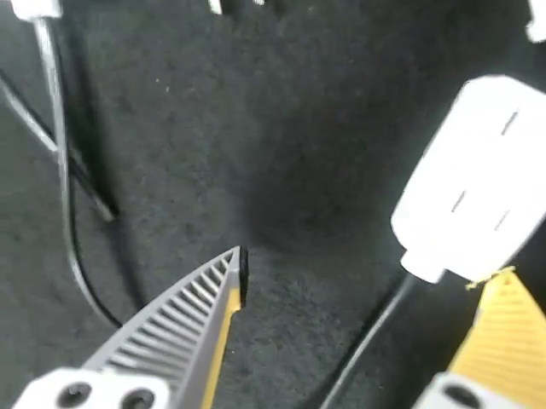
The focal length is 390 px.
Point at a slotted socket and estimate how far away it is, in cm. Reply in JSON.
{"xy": [473, 182], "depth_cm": 10.3}
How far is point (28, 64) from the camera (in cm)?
13.3
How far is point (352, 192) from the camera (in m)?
0.124
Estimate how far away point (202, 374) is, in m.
0.085
